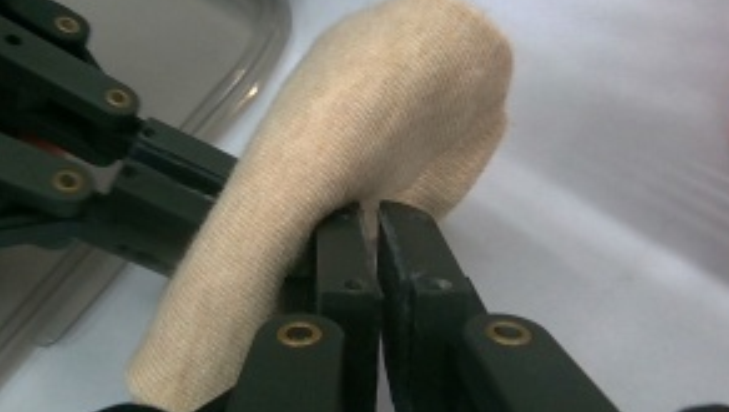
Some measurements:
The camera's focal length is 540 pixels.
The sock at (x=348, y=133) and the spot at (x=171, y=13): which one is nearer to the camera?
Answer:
the sock at (x=348, y=133)
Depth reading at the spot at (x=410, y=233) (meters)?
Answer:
approximately 0.089m
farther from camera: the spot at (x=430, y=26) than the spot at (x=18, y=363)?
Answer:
no
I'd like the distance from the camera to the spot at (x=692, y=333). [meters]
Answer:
approximately 0.120m
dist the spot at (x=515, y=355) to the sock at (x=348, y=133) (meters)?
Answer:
approximately 0.041m
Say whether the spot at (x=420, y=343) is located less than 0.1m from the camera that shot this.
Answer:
yes
